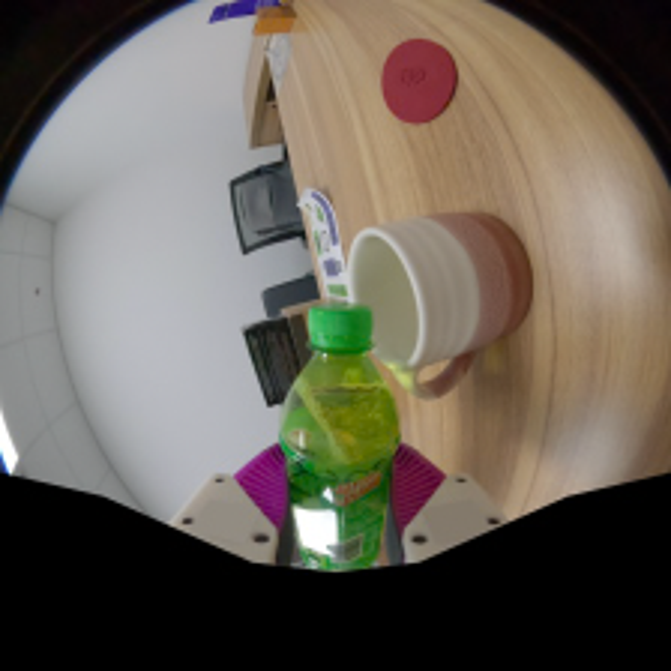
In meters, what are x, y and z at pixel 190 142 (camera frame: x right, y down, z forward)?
(-1.010, -1.317, 1.186)

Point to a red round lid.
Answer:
[417,82]

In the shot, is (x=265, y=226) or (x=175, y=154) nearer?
(x=265, y=226)

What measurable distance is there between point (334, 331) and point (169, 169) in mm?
1912

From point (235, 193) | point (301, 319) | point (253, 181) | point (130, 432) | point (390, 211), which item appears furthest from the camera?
point (130, 432)

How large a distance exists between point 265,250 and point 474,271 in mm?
1576

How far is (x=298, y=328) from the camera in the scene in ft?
1.28

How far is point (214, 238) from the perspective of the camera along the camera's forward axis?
1.40 meters

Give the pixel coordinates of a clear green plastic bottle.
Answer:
(339, 420)

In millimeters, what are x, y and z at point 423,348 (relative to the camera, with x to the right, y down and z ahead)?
(37, 6, 106)

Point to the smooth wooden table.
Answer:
[555, 181]

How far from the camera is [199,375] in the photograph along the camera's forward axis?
4.943 feet

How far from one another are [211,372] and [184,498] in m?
1.24

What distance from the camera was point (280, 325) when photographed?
0.39 m

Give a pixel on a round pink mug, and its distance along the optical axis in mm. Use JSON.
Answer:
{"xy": [435, 289], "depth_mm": 96}

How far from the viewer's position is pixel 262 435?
1.70m

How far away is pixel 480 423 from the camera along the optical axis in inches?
7.24

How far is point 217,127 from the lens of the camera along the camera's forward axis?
1217mm

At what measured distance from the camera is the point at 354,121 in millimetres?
209

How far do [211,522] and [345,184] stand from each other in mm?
338

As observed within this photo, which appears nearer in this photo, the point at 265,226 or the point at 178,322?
the point at 265,226
